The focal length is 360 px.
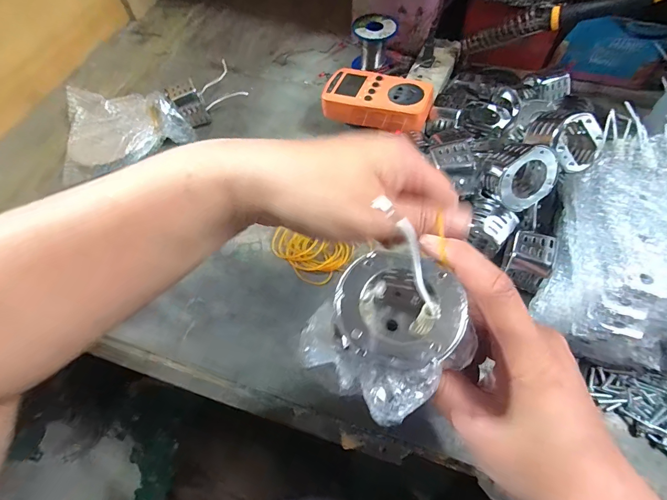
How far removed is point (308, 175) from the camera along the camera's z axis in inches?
6.66

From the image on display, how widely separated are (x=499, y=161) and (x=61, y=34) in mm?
624

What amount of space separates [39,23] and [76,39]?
0.195 feet

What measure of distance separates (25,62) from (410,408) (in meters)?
0.644

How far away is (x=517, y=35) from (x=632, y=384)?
1.341 ft

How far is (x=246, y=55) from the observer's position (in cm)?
56.7

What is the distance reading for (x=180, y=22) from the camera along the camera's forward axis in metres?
0.623

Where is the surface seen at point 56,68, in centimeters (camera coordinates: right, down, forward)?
(-40.9, -26.8, 52.6)

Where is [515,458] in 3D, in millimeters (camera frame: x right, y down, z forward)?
(84, 96, 163)

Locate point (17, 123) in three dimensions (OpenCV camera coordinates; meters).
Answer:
(-0.452, -0.181, 0.510)

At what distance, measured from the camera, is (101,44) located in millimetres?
575

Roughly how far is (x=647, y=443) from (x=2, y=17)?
2.669 ft

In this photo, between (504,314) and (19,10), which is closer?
(504,314)

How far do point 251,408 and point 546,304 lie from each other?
0.914 ft

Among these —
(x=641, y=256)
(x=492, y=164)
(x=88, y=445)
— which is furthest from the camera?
(x=88, y=445)

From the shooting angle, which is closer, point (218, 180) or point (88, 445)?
point (218, 180)

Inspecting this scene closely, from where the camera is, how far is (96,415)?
41.16 inches

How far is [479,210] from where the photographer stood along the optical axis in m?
0.351

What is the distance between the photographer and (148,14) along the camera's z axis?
0.629 m

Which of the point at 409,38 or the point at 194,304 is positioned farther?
the point at 409,38

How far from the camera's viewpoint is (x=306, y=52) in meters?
0.571

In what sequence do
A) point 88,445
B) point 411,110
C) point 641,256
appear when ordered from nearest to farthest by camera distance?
point 641,256 → point 411,110 → point 88,445

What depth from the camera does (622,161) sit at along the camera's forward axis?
0.315 metres
